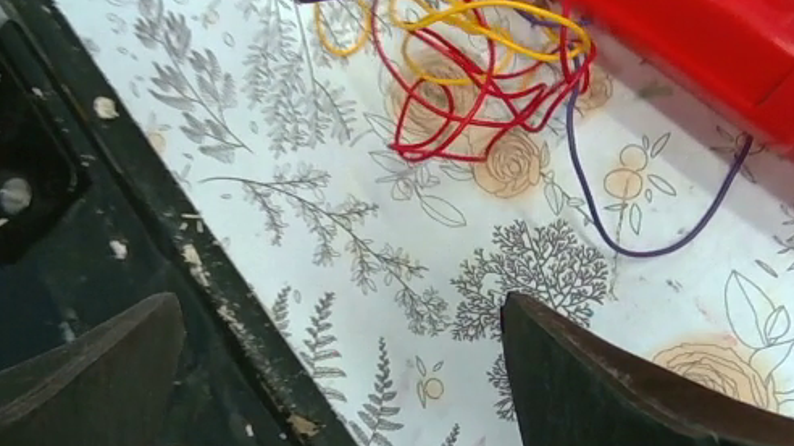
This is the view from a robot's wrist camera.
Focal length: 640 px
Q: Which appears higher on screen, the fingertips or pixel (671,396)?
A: the fingertips
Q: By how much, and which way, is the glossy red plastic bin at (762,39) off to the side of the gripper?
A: 119 millimetres to the right
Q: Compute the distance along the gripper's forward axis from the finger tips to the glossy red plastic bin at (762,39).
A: 74 millimetres
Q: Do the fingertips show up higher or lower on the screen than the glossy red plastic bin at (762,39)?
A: lower
